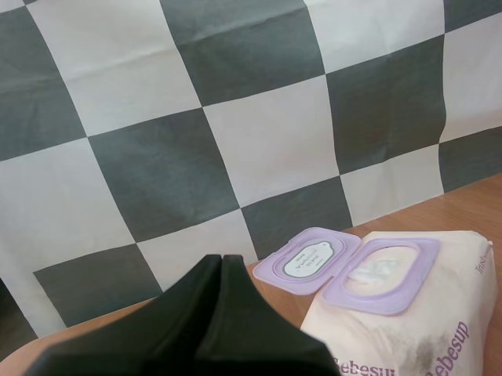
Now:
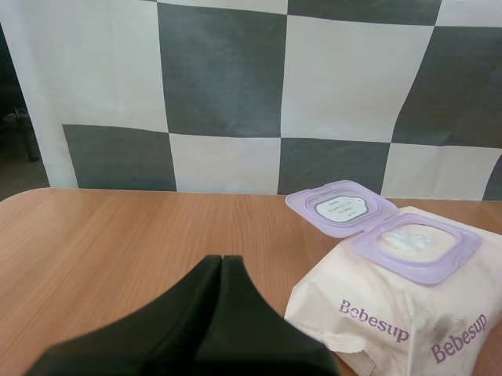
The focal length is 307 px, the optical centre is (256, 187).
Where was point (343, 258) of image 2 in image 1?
[322, 313]
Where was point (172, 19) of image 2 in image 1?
[105, 146]
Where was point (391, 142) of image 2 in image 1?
[340, 174]
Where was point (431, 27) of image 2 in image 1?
[323, 76]
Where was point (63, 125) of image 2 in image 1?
[35, 273]
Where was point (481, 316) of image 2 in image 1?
[460, 324]
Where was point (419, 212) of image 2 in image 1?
[381, 235]
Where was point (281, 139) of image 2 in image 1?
[241, 209]
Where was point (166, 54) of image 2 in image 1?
[110, 176]
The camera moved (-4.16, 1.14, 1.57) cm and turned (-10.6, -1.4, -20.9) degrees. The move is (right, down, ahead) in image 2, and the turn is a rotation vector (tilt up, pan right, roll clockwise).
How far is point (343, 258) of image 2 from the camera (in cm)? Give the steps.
Match in image 1: (322, 313)
Lens distortion: small
Without the rotation = (322, 313) rotated by (10.6, 1.4, 20.9) degrees = (289, 267)
Disparity in x = 289 - 343 = -54 px
Pixels from centre = 289 - 256 = 33 px
Depth = (focal length × move right - pixels from centre × move ahead) / disparity = (307 × (-4.16) - 33 × 1.57) / (-54) = (-1277.12 - 51.81) / (-54) = -1328.93 / (-54) = 24.6 cm
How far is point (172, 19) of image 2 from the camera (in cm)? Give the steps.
Match in image 1: (105, 146)
Lens distortion: small
Without the rotation = (105, 146) rotated by (10.6, 1.4, 20.9) degrees = (142, 35)
Disparity in x = 142 - 172 = -30 px
Pixels from centre = 142 - 256 = -114 px
Depth = (focal length × move right - pixels from centre × move ahead) / disparity = (307 × (-4.16) - (-114) × 1.57) / (-30) = (-1277.12 - (-178.98)) / (-30) = -1098.14 / (-30) = 36.6 cm
